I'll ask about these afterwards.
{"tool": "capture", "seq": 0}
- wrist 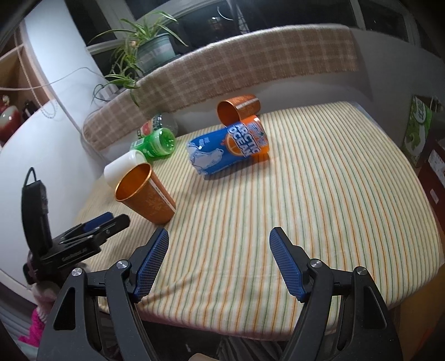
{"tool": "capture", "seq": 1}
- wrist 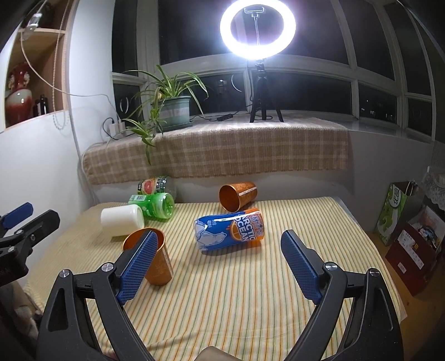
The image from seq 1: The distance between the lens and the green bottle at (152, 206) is 392 mm.
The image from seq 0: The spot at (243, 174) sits 269 mm from the camera.
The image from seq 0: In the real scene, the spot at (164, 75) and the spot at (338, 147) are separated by 422 mm, point to point.
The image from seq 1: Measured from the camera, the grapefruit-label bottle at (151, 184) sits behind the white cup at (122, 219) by 122 mm.
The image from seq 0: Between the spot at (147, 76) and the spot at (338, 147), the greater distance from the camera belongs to the spot at (147, 76).
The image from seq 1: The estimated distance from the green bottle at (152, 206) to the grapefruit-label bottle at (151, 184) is 89 mm.
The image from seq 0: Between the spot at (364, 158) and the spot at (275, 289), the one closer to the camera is the spot at (275, 289).
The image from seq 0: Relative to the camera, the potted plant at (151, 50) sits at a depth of 390 mm.
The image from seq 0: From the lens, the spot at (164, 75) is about 357 mm away.
